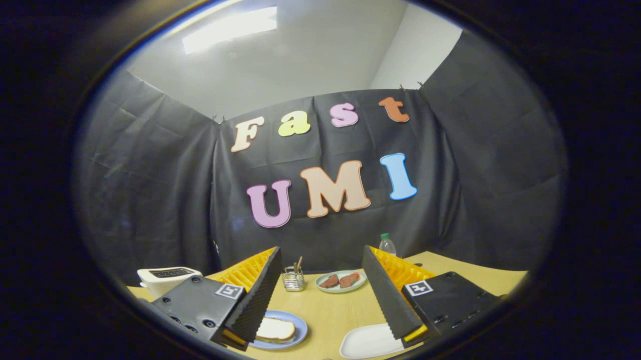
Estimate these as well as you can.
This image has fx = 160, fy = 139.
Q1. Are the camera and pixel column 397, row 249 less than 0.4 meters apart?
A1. no

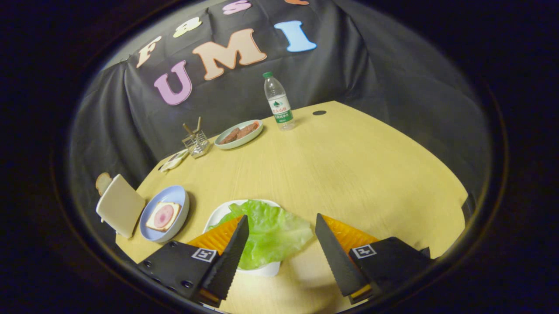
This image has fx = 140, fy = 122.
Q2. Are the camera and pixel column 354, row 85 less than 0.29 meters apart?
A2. no

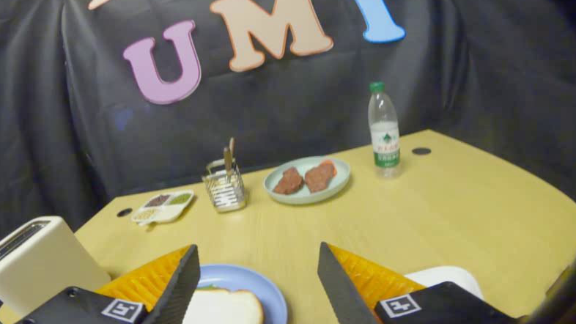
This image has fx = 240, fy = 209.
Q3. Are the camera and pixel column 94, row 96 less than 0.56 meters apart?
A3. no

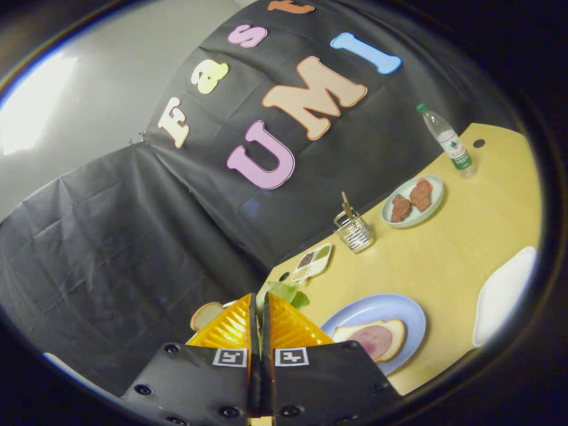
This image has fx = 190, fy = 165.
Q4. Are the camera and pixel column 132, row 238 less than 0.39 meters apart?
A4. no

